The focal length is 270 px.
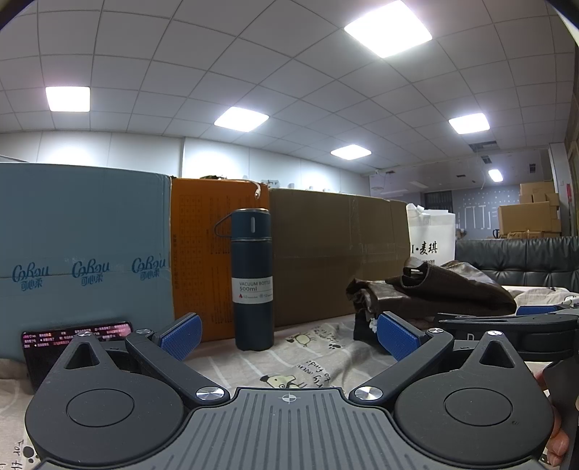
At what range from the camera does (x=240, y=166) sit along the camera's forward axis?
14.420 feet

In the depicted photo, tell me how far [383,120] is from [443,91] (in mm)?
1129

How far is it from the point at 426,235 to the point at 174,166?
3.902 metres

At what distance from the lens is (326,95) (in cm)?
287.5

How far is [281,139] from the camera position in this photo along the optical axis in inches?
166.21

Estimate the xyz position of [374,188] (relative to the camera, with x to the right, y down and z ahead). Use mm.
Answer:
(1989, -1484, 6222)

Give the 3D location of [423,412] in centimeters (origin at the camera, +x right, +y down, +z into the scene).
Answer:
(3.1, 3.9, 5.0)

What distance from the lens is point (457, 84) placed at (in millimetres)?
2236

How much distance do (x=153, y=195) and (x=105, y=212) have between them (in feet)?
0.258

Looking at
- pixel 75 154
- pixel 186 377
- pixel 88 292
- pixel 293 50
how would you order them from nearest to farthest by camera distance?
1. pixel 186 377
2. pixel 88 292
3. pixel 293 50
4. pixel 75 154

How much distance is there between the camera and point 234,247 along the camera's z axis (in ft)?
1.363

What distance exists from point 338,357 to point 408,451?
0.291 meters

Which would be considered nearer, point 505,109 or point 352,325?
point 352,325

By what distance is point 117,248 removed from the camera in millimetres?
306

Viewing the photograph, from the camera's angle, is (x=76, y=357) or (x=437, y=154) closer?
(x=76, y=357)

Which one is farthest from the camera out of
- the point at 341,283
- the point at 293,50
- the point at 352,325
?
the point at 293,50

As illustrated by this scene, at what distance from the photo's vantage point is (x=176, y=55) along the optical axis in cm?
186.8

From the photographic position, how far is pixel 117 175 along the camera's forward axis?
11.94 inches

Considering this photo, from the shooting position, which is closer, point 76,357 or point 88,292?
point 76,357

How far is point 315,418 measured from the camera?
0.053 meters

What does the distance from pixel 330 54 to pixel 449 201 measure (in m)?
5.475

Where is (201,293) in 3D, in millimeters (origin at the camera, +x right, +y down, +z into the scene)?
(-148, 71, 423)

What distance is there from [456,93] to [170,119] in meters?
3.740
